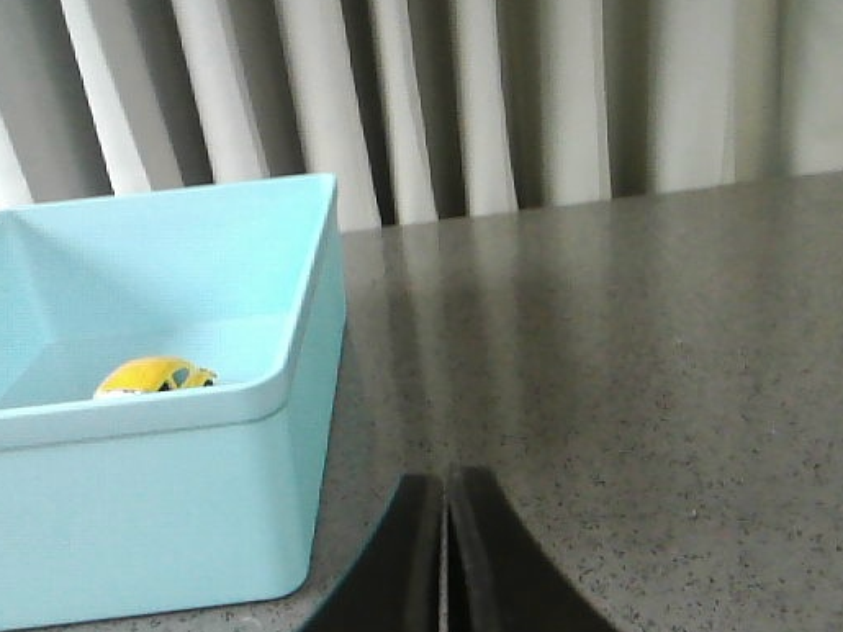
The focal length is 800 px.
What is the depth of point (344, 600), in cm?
8.0
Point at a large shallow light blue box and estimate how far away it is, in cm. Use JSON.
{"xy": [85, 510], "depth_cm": 29.6}
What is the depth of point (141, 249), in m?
0.572
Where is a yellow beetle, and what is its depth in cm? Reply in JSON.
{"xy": [154, 372], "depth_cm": 42.9}
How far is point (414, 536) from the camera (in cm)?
9.5
